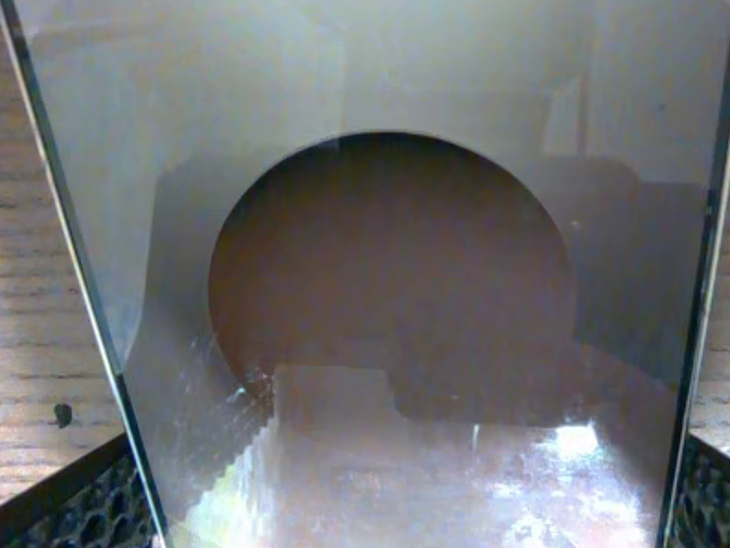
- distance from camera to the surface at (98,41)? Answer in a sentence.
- The surface at (98,41) sits about 7.3 cm away.
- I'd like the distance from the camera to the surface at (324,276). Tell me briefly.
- 8.3 cm.
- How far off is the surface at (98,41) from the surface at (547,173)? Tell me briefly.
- Straight line: 5.8 cm.
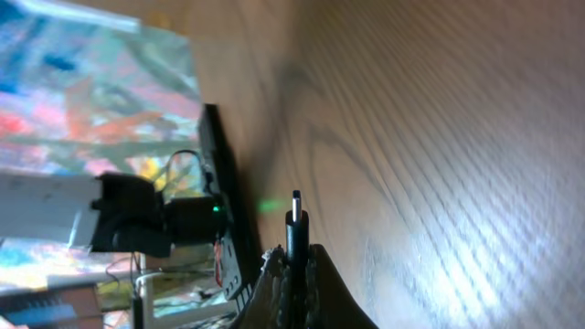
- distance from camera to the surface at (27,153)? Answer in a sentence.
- The surface at (27,153) sits about 90.8 cm away.
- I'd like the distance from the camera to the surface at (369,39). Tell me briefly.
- 20.5 cm.
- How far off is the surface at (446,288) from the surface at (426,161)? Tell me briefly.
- Straight line: 6.8 cm.
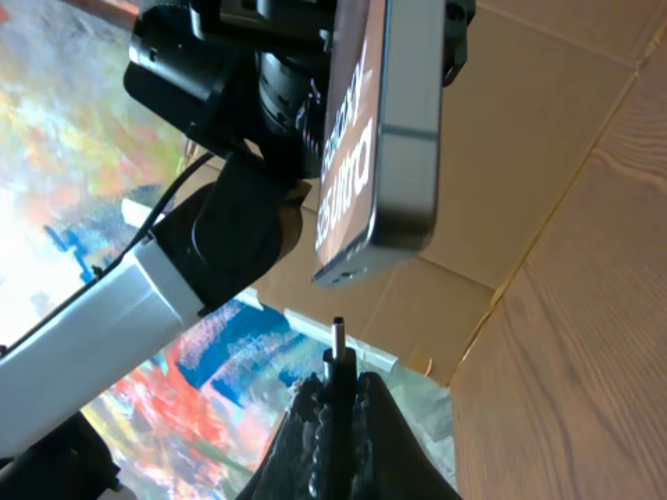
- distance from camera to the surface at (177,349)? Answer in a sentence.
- The surface at (177,349) sits about 98.8 cm away.
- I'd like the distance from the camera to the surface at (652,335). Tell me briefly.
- 37.6 cm.
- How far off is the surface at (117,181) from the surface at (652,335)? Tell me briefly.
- Straight line: 86.9 cm.
